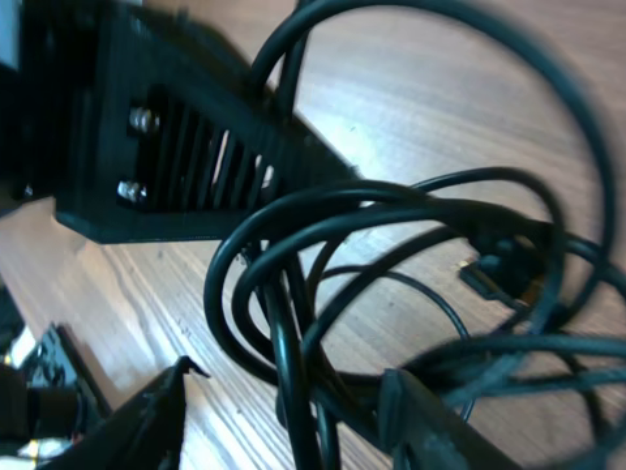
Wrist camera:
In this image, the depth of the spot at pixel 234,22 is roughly 0.637 meters.
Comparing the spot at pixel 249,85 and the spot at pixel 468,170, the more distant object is the spot at pixel 468,170.
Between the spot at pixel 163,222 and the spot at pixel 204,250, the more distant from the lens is the spot at pixel 204,250.
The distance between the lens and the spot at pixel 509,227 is 0.125 meters.
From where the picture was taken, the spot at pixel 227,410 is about 0.442 meters away.
